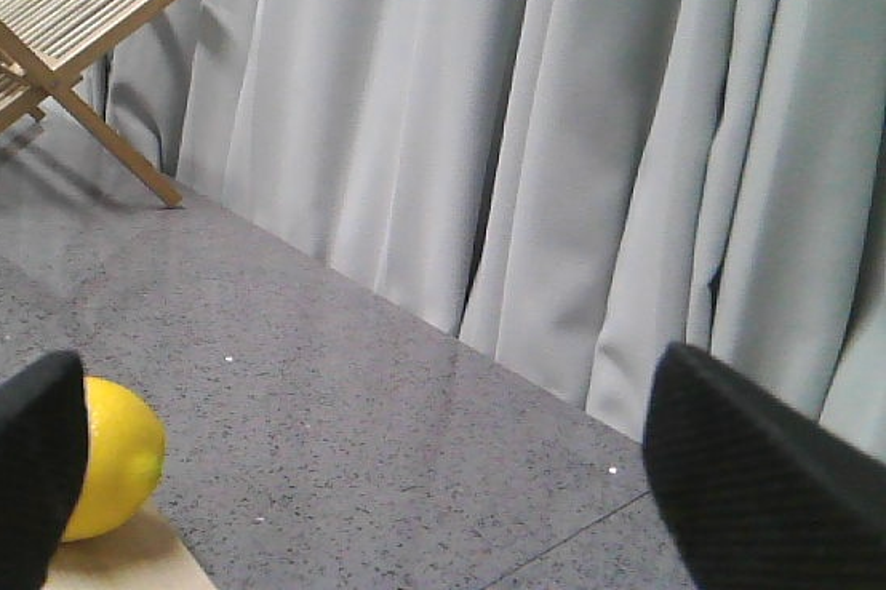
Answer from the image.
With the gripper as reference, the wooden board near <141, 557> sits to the left.
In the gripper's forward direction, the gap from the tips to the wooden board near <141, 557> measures 6 inches.
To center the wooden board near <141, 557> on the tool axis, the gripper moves 4 inches left and 7 inches down.
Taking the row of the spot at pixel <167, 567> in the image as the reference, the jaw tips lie above it.
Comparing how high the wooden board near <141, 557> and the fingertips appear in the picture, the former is lower.
